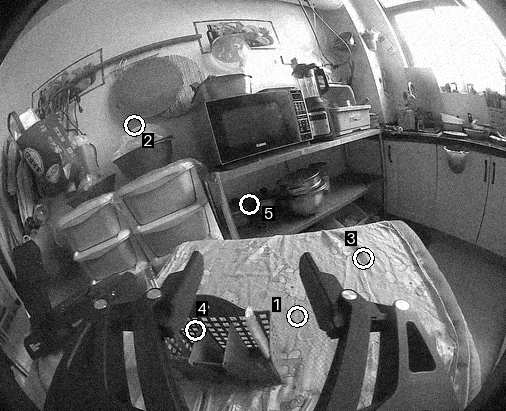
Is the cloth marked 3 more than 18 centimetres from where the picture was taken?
Yep

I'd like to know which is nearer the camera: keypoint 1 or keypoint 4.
keypoint 4

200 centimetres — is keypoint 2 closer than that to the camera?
Yep

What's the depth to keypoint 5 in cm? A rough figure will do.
107

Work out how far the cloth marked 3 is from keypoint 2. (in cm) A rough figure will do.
113

